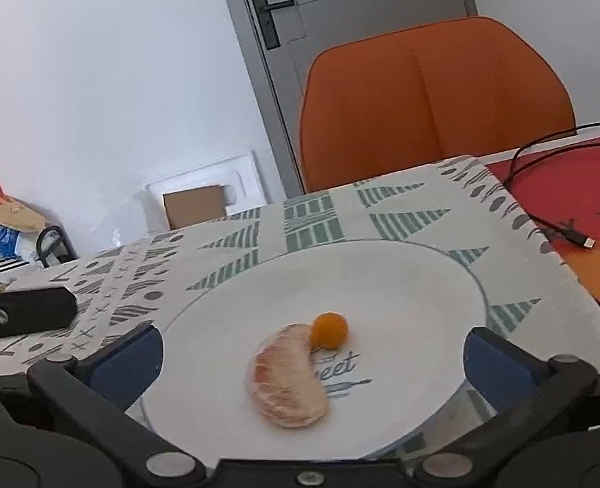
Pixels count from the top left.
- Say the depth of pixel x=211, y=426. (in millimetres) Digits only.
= 251
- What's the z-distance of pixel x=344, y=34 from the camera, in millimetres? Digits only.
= 1582
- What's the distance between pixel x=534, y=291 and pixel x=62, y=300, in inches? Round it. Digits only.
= 11
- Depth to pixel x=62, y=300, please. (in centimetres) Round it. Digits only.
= 18
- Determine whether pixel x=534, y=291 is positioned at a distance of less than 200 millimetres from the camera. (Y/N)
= N
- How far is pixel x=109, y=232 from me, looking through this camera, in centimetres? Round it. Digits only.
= 170
